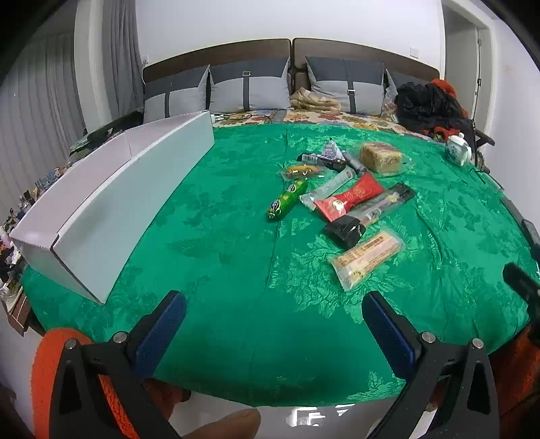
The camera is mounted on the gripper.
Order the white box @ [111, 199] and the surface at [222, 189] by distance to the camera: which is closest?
The white box @ [111, 199]
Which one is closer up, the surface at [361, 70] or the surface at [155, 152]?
The surface at [155, 152]
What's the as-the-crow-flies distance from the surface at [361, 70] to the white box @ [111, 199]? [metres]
1.575 m
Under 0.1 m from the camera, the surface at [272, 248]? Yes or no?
No
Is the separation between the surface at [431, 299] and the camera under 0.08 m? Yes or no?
No
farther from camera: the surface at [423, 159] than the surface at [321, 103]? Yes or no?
No
